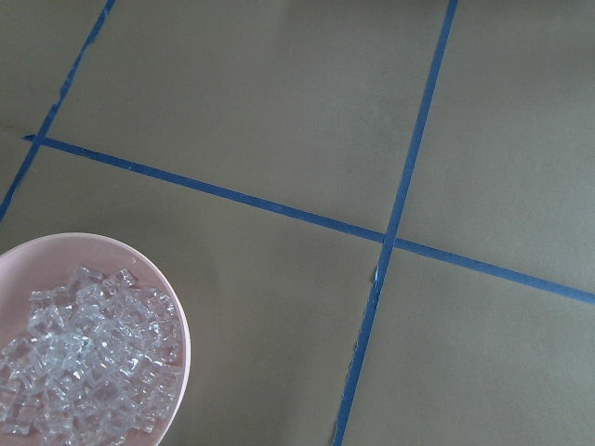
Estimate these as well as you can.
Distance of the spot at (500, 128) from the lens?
Its depth is about 18.5 inches.
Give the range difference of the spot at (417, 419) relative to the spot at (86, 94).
My estimate is -4.0 inches.
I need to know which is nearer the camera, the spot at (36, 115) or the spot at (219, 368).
the spot at (219, 368)
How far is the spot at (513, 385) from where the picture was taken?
It's about 15.7 inches away.
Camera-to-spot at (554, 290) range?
16.6 inches from the camera.
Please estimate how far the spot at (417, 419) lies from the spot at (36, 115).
About 20.4 inches apart.
